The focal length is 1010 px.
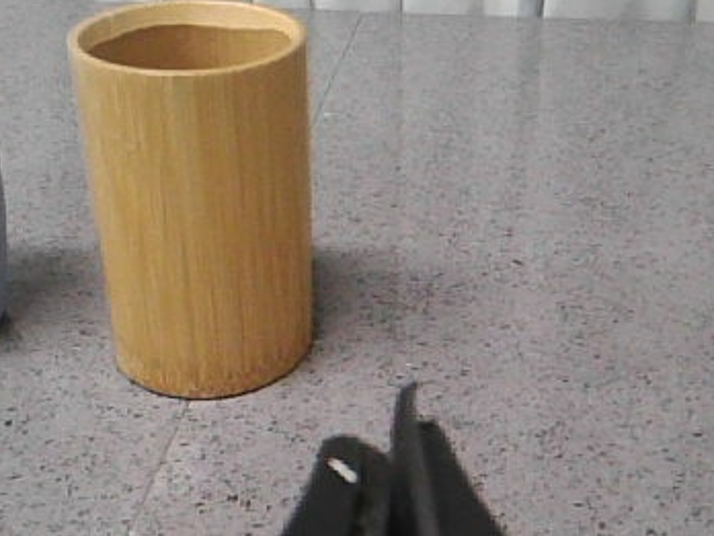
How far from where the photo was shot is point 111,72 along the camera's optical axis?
320mm

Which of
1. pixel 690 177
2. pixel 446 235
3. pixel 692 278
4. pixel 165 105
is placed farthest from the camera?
pixel 690 177

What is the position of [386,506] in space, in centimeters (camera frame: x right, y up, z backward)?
(0.3, -2.2, -9.7)

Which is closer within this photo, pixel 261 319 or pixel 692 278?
pixel 261 319

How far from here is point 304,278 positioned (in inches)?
15.31

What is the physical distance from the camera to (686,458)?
0.35 meters

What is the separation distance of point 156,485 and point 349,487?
26.1cm

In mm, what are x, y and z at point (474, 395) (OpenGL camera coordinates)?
(45, -48, -384)

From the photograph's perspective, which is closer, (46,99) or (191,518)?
(191,518)

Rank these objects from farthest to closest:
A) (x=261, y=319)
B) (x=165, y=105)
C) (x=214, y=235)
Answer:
(x=261, y=319) > (x=214, y=235) > (x=165, y=105)

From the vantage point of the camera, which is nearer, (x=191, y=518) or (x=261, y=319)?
(x=191, y=518)

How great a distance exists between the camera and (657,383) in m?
0.39

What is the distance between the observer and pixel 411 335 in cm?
41.8

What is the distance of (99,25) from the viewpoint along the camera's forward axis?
1.188 ft

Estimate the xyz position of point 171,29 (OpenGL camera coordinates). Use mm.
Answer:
(-70, 90, -381)

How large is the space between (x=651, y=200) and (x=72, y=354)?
29.3 cm

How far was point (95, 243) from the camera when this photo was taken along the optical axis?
48.5cm

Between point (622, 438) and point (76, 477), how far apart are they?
7.52 inches

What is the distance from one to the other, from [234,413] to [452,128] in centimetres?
27.7

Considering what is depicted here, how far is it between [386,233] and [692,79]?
28.5 centimetres

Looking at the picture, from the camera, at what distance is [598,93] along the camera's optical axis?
2.094 feet

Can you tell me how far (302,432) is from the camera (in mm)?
368

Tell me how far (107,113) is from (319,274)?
0.15 metres
